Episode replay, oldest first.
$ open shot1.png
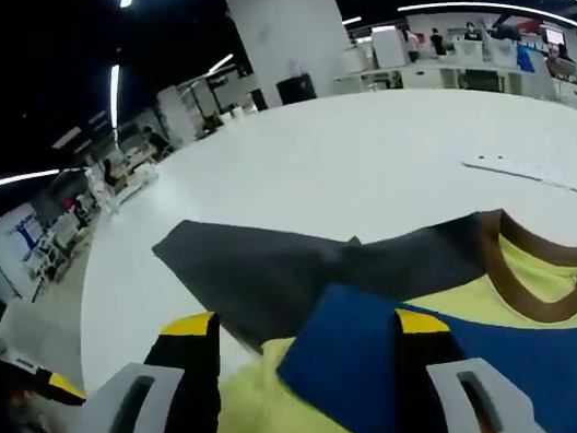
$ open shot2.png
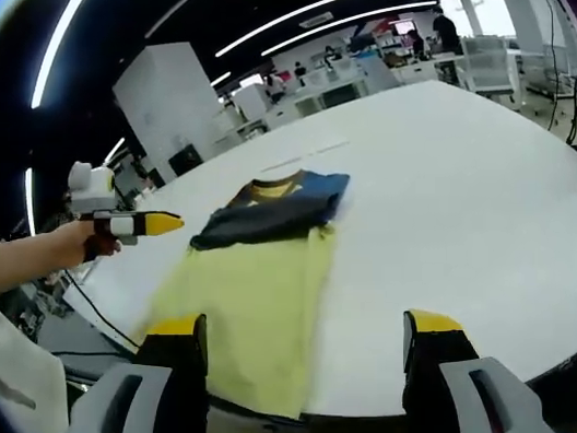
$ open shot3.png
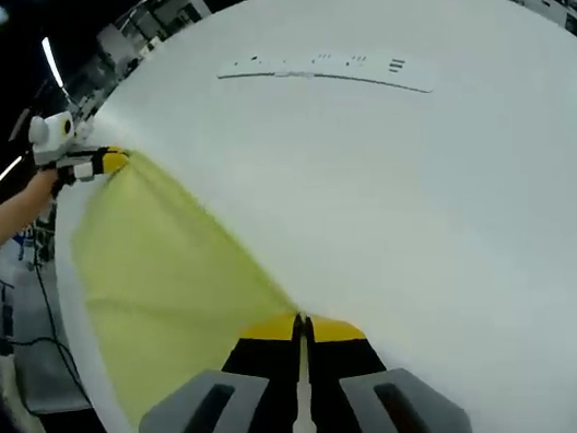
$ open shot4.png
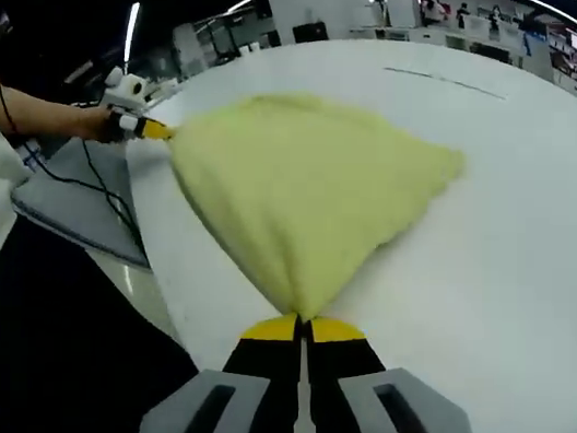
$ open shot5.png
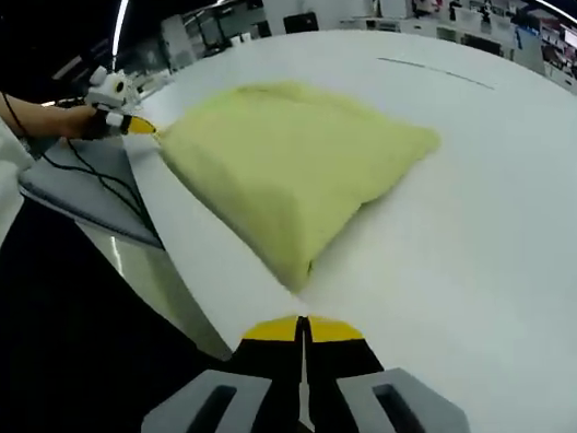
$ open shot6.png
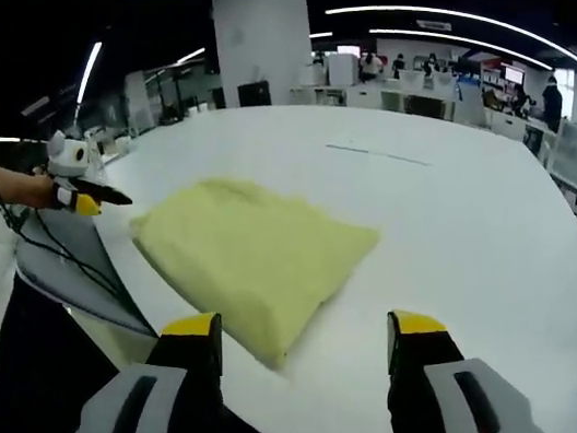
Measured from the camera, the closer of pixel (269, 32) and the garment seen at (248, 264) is the garment seen at (248, 264).
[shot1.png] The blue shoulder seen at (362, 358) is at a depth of 11.7cm.
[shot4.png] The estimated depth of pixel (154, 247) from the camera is 20.3cm.
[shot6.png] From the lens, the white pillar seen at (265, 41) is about 240.4cm away.
